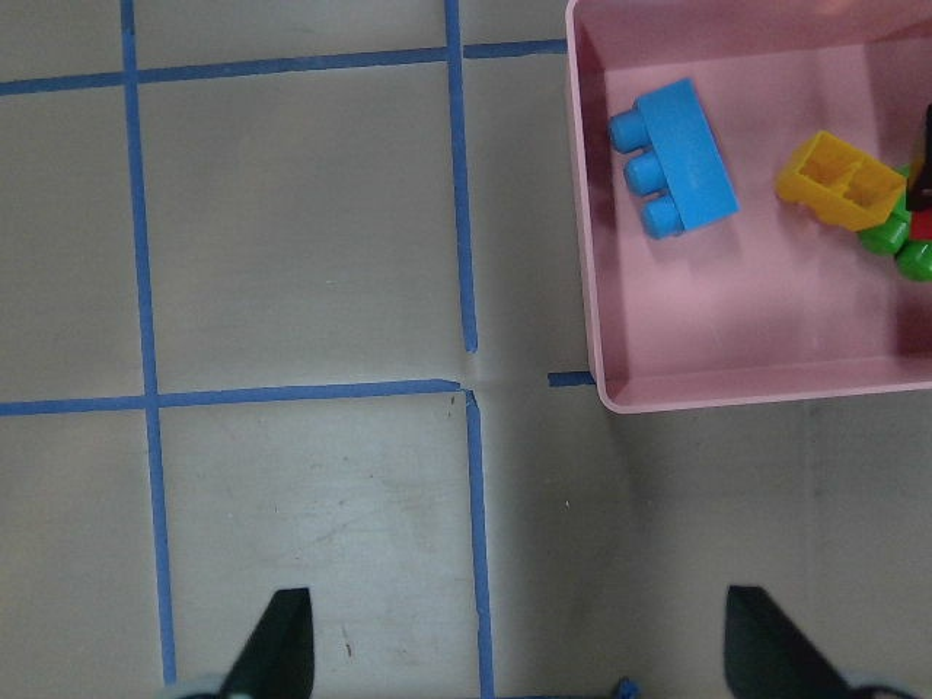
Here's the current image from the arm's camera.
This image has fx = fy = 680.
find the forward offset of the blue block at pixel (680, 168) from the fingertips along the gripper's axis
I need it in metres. 0.306 m
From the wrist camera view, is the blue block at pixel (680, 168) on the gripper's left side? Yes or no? No
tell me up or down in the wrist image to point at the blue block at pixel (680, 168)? Up
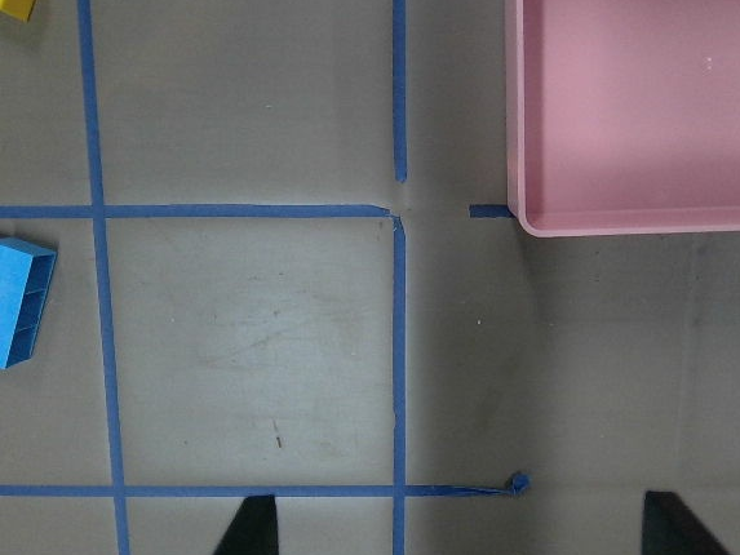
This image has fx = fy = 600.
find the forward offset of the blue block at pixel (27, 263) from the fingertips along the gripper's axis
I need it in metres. 0.298 m
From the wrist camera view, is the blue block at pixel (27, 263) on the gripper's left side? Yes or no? Yes
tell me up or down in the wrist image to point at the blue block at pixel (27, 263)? Up
